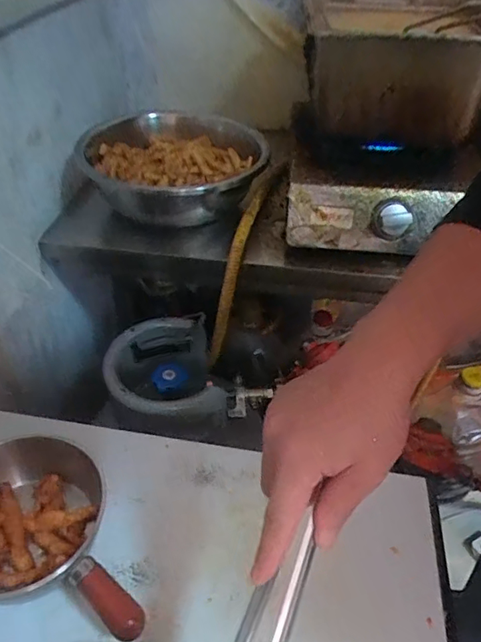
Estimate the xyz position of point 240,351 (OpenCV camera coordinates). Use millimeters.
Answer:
(1, 65, 1086)

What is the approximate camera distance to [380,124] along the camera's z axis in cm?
67.9

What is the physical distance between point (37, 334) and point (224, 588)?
503mm

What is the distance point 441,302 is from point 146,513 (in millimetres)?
359

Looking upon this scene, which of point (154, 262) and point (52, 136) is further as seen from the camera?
point (52, 136)

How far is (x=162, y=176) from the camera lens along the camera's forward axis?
782 mm

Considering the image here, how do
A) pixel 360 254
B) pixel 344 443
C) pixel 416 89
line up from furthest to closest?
1. pixel 360 254
2. pixel 416 89
3. pixel 344 443

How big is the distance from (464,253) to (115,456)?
409 millimetres

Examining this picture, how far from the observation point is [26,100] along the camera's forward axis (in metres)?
0.77

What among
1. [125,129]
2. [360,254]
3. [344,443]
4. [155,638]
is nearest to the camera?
[344,443]

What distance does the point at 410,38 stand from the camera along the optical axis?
1.937 feet

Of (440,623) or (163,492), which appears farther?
(163,492)

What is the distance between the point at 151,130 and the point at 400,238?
1.472ft

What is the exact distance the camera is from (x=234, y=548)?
496 mm

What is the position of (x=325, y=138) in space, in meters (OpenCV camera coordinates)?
(0.118, -0.251, 0.706)

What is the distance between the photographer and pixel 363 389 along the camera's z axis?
326mm

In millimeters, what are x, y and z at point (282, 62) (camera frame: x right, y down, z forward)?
(82, -501, 992)

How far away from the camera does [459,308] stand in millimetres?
343

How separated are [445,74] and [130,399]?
57.1 centimetres

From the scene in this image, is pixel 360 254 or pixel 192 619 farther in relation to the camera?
pixel 360 254

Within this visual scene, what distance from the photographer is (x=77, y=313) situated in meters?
0.93

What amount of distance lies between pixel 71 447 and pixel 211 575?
19.2 centimetres

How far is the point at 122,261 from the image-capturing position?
746mm
